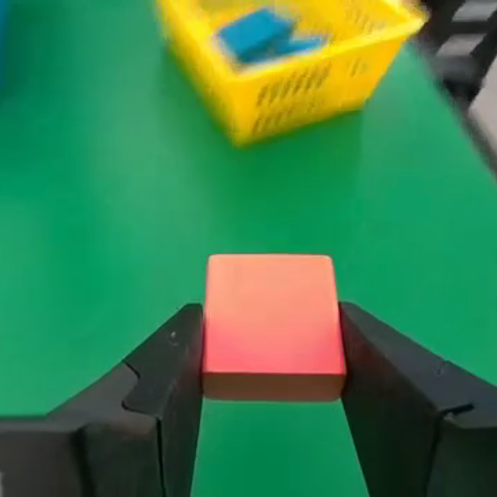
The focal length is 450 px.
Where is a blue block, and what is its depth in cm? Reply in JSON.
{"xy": [251, 36], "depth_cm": 29.7}
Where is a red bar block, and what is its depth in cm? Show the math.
Location: (272, 332)
Opposite edges: (274, 256), (274, 399)
Apparent span = 399 - 256 = 143 px
Physical span ≈ 3.3 cm
Distance from the camera = focal length × physical span / apparent span = 450 × 3.3 / 143 = 10.4 cm
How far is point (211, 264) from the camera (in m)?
0.106
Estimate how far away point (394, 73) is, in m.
0.299
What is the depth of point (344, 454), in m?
0.169
